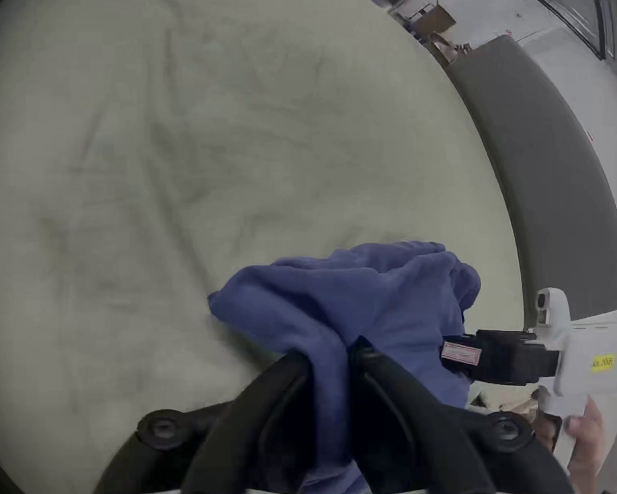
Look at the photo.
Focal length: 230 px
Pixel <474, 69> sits 29.7 inches from the camera.
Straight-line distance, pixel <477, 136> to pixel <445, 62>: 159.7 inches.
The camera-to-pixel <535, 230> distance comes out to 23.0 inches.
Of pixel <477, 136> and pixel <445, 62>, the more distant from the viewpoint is pixel <445, 62>.
